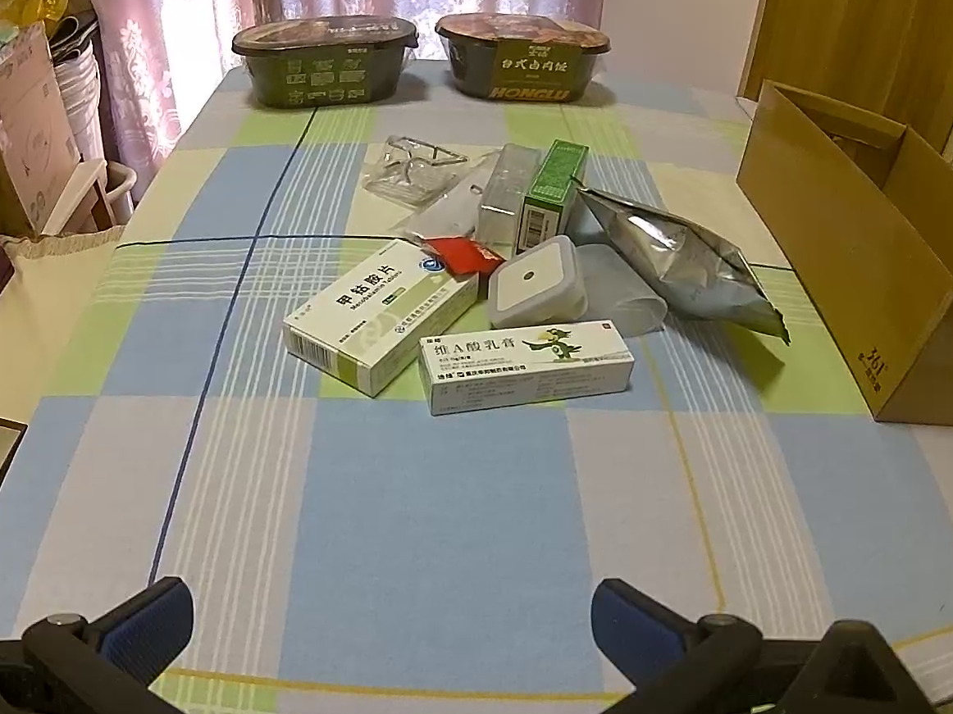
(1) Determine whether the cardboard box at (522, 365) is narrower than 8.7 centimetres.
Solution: Yep.
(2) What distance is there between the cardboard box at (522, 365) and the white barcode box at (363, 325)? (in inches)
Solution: 3.9 inches.
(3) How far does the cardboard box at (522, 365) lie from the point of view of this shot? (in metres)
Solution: 0.340 metres.
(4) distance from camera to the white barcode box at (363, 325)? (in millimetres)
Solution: 365 millimetres.
